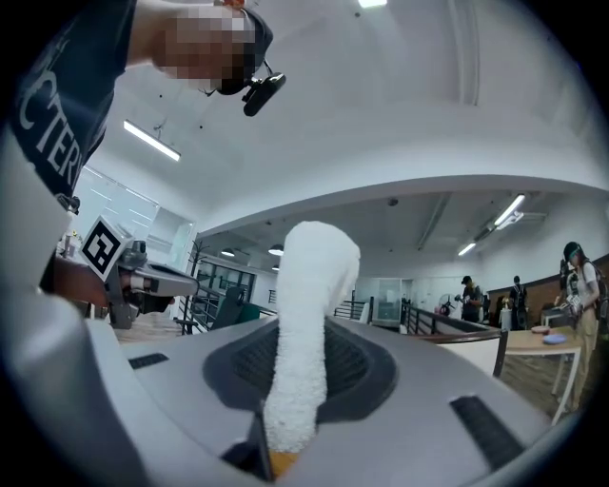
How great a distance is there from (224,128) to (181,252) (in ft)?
9.296

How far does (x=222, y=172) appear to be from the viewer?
9.577ft

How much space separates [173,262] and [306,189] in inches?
143.81

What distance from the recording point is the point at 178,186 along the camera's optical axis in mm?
2486

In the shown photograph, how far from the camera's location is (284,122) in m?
1.944

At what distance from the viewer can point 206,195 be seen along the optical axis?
10.102 feet

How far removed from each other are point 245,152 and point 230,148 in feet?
1.046

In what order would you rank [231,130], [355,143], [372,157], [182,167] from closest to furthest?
[372,157] < [355,143] < [231,130] < [182,167]

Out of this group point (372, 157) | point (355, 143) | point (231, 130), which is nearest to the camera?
point (372, 157)

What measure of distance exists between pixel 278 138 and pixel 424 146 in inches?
88.38

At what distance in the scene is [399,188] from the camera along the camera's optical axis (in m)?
1.070

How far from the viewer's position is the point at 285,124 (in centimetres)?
196.6

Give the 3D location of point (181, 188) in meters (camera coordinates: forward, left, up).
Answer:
(2.546, 2.824, 1.230)

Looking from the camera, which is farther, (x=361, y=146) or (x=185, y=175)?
(x=185, y=175)

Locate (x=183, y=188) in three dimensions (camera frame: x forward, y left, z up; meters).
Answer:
(2.591, 2.808, 1.242)

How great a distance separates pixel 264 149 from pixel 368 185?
7.484ft

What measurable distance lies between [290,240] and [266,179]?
2.243 m

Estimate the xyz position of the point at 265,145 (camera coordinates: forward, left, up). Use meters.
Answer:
(2.343, 0.762, 1.842)

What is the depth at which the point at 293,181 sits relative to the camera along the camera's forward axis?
1694 millimetres

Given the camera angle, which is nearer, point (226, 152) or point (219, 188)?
point (226, 152)

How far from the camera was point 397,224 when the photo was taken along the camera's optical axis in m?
3.600

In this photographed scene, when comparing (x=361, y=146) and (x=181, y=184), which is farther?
(x=181, y=184)

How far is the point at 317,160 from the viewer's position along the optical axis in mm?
1616
